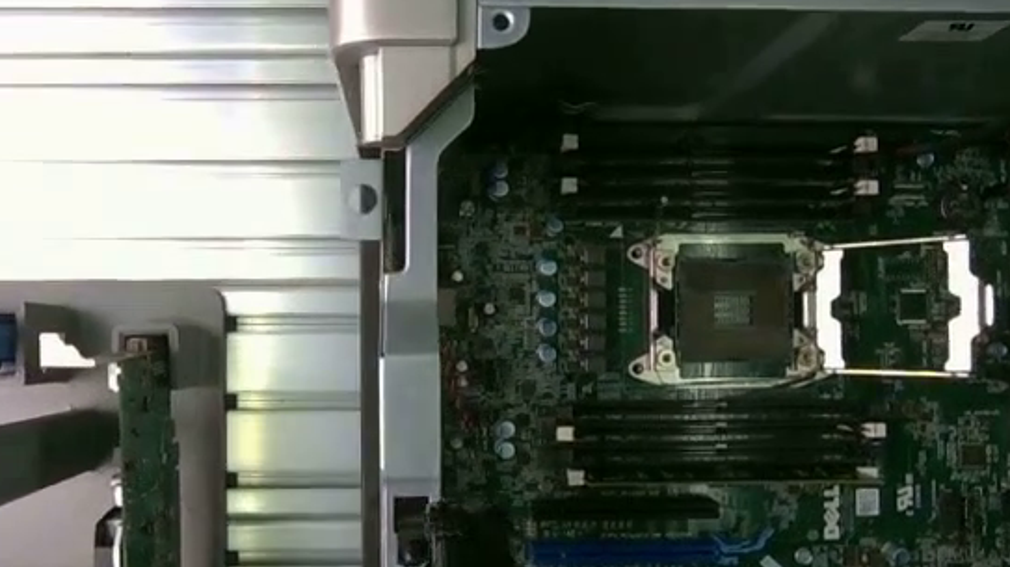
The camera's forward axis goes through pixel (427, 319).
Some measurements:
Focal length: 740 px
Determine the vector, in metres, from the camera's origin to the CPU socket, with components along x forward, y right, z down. (0.356, 0.147, -0.011)
